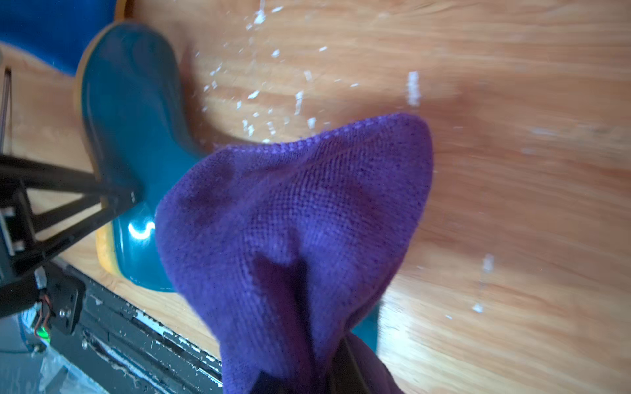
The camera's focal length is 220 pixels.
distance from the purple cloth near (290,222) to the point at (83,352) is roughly 17.9 inches
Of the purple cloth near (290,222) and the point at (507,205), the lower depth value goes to the purple cloth near (290,222).
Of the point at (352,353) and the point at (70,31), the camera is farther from the point at (70,31).
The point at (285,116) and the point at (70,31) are 10.1 inches apart.
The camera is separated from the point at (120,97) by 7.3 inches.
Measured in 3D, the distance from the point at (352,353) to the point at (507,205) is 6.6 inches.
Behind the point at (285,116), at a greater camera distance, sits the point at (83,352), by 3.7 inches.
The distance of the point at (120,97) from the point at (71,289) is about 12.0 inches.
